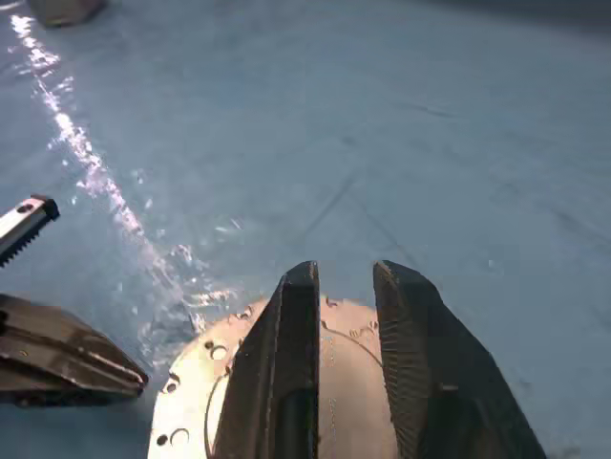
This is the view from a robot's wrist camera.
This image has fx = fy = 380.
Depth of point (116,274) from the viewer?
23.4 centimeters
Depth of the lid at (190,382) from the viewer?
12.0 centimeters
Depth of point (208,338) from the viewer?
13.4 centimeters
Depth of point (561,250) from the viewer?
20.3 centimeters
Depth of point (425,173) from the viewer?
26.4 centimeters
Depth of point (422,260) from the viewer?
21.1 centimeters
